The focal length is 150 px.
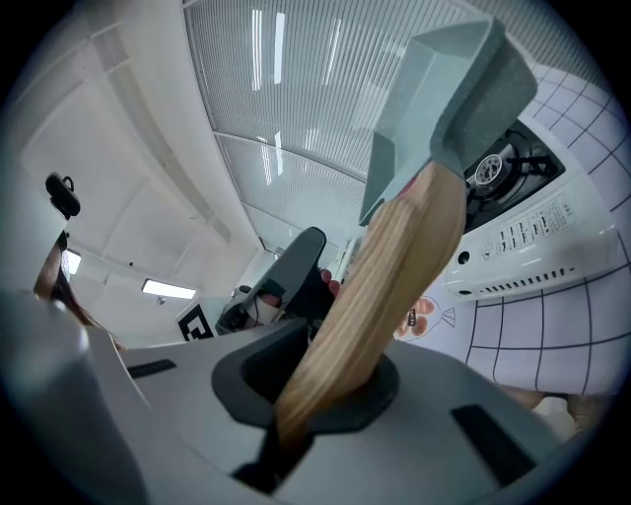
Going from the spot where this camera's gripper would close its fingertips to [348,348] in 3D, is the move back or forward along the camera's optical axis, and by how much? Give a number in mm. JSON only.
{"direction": "back", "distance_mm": 52}

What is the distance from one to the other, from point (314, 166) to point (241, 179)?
103.6 centimetres

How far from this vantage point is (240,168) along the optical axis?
1384mm

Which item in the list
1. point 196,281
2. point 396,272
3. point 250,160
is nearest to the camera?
point 396,272

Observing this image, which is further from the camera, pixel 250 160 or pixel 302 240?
pixel 250 160

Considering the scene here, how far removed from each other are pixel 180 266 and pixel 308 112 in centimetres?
348.7

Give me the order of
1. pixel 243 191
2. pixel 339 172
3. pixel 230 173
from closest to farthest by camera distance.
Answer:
pixel 339 172
pixel 230 173
pixel 243 191

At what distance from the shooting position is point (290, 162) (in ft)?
3.553

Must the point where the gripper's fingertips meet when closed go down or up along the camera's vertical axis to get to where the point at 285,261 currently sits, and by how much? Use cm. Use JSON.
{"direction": "up", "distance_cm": 4.3}

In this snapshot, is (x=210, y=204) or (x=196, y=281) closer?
(x=210, y=204)

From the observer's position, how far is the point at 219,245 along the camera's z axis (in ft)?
11.898

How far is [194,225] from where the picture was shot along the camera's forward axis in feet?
8.386

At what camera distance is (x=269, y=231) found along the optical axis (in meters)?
2.587

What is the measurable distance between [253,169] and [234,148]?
10.98 inches

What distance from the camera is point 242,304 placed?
11.6 cm

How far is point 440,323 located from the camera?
0.791 ft

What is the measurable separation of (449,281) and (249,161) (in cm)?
163.4

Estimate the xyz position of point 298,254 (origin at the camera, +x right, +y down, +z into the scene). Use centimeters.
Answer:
(-1.5, 0.4, 13.2)

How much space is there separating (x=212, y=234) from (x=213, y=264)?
935mm

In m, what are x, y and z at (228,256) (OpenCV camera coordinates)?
(-2.441, 0.181, 3.851)

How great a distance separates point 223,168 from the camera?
1400 millimetres

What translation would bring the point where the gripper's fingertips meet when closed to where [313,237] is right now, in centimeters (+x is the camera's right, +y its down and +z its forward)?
(0.5, -6.6, 3.5)

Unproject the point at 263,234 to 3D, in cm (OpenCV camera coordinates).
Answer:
(-102.4, -32.6, 287.8)

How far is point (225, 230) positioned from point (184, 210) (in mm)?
1566

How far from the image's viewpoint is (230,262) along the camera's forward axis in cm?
382.4

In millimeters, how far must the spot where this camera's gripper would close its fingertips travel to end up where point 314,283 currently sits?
58

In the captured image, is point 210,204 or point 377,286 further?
point 210,204
